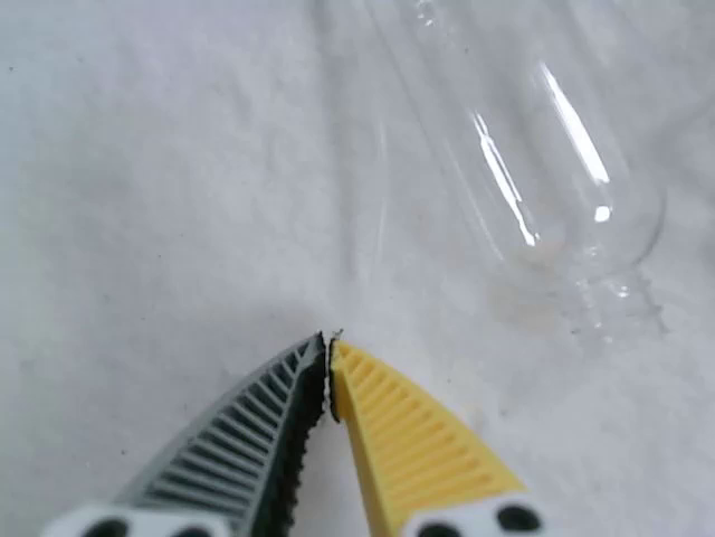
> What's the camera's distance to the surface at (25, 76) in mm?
176
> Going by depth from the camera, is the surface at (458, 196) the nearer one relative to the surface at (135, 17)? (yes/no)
yes
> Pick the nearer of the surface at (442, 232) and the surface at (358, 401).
surface at (358, 401)
